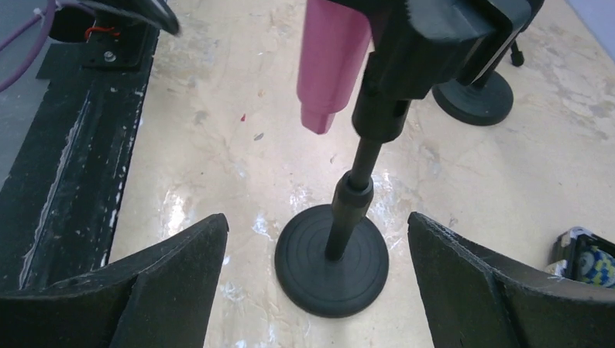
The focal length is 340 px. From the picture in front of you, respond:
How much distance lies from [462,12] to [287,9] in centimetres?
50.3

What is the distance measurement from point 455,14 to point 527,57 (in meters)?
0.54

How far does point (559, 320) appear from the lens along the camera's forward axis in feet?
0.20

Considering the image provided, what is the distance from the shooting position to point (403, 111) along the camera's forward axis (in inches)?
5.44

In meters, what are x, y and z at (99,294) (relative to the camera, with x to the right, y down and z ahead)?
(-0.039, 0.022, 0.063)

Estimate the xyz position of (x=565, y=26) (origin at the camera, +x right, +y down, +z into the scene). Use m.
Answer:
(0.446, -0.255, 0.564)

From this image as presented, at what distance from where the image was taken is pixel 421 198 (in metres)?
0.37

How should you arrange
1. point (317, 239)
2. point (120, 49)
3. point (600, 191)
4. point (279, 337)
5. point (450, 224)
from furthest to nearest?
point (120, 49) → point (600, 191) → point (450, 224) → point (317, 239) → point (279, 337)

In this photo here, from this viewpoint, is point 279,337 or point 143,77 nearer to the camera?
point 279,337

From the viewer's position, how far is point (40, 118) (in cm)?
39.0

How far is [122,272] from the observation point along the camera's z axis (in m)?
0.09

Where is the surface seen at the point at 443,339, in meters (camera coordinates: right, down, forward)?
(0.046, 0.056, 0.111)

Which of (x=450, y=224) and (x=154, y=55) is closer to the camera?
(x=450, y=224)

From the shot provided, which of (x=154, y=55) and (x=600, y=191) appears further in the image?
(x=154, y=55)

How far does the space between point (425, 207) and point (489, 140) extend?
141 millimetres

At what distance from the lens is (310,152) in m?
0.39

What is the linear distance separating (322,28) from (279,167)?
0.24 meters

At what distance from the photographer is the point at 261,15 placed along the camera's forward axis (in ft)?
1.72

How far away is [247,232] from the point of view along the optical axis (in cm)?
33.9

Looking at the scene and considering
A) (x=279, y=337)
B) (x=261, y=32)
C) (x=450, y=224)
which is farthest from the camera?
(x=261, y=32)

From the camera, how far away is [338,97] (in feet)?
0.59

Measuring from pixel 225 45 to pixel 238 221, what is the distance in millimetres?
273

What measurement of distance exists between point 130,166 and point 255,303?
204 millimetres
